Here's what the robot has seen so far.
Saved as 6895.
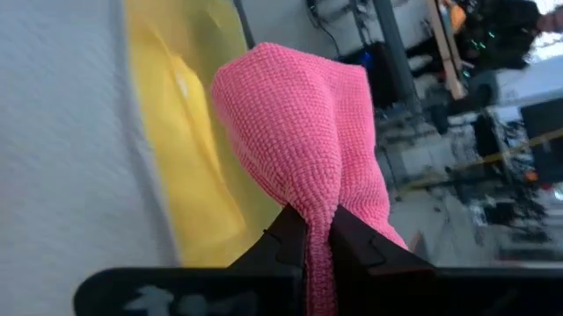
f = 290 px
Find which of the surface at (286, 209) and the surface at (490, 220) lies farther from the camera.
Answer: The surface at (490, 220).
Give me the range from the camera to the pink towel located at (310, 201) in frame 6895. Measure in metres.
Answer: 0.09 m.
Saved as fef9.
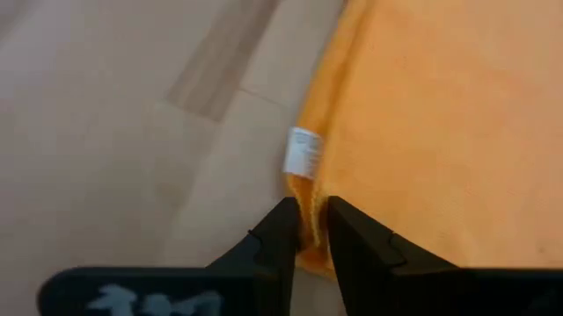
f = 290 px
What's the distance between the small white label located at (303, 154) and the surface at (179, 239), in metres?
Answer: 0.06 m.
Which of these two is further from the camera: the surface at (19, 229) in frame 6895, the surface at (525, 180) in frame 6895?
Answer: The surface at (525, 180) in frame 6895.
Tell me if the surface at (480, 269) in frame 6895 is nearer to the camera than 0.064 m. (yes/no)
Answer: Yes.
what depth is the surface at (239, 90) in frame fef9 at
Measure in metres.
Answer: 0.13 m.
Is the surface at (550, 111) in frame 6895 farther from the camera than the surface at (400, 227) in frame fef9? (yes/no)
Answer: Yes.
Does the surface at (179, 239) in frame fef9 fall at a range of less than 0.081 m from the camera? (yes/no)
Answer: No.
